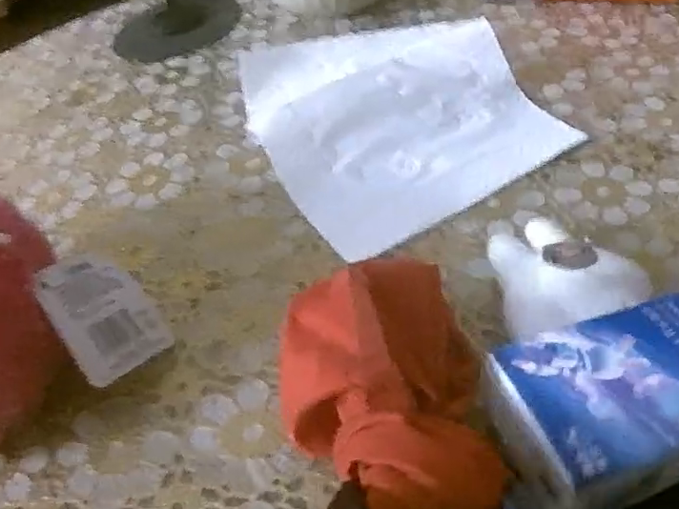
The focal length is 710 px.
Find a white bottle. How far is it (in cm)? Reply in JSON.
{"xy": [558, 282], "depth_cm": 22.8}
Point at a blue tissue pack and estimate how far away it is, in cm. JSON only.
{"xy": [616, 407], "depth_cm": 17.9}
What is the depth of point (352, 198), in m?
0.288
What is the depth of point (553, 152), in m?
0.309
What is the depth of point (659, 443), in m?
0.175
